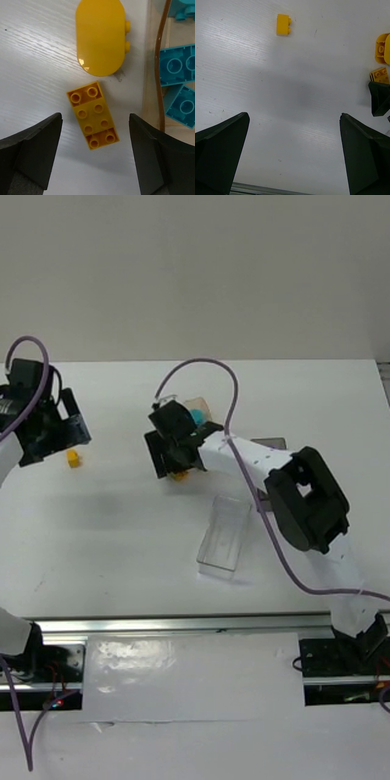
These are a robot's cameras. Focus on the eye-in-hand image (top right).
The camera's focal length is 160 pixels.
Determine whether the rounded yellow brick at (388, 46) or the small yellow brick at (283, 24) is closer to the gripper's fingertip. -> The small yellow brick.
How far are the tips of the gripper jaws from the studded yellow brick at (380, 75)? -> About 277 millimeters.
